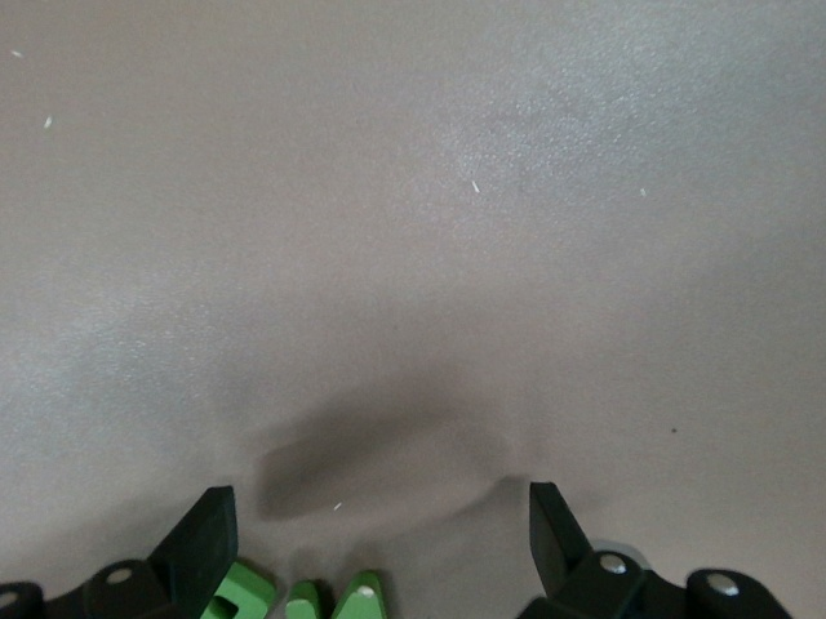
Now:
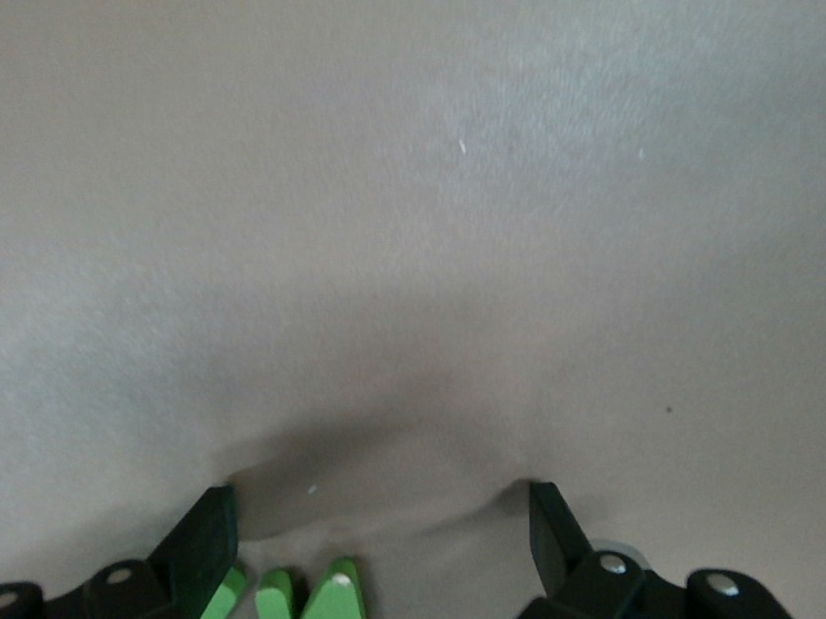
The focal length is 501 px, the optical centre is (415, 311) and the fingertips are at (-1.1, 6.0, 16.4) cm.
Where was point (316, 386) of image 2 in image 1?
[324, 386]
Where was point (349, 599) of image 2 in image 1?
[372, 609]
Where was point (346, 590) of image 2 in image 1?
[370, 601]
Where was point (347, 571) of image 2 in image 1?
[371, 584]
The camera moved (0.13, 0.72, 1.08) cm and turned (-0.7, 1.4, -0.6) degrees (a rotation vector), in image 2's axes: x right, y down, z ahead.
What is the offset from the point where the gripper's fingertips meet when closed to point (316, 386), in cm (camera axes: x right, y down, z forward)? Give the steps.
Same point in image 1: (324, 386)
Lens distortion: small
Without the rotation = (324, 386) rotated by (0.7, -1.4, 0.6) degrees = (311, 379)
Parallax in y = 379 - 386 = -7 px, too small to triangulate
Estimated depth: about 14.4 cm
Right of the camera = (x - centre x) * depth / focal length = (316 - 415) * 14.4 / 501 = -2.8 cm
Down from the camera = (y - centre y) * depth / focal length = (386 - 311) * 14.4 / 501 = 2.2 cm
From the fingertips = (right, down, depth) - fingertips = (-2.8, 2.2, 14.4) - (-1.1, 6.0, 16.4) = (-1.7, -3.8, -2.0) cm
Would closing now pinch that exact spot? no
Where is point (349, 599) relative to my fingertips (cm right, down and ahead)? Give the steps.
Same point in image 1: (372, 609)
Lens distortion: small
Without the rotation = (372, 609) rotated by (0.7, -1.4, 0.6) degrees = (357, 601)
Parallax in x = 357 - 349 = 8 px, too small to triangulate
Estimated depth: about 14.5 cm
Right of the camera = (x - centre x) * depth / focal length = (349 - 415) * 14.5 / 501 = -1.9 cm
Down from the camera = (y - centre y) * depth / focal length = (599 - 311) * 14.5 / 501 = 8.3 cm
From the fingertips = (right, down, depth) - fingertips = (-1.9, 8.3, 14.5) - (-1.1, 6.0, 16.4) = (-0.8, 2.3, -1.9) cm
Would closing now pinch that exact spot? no
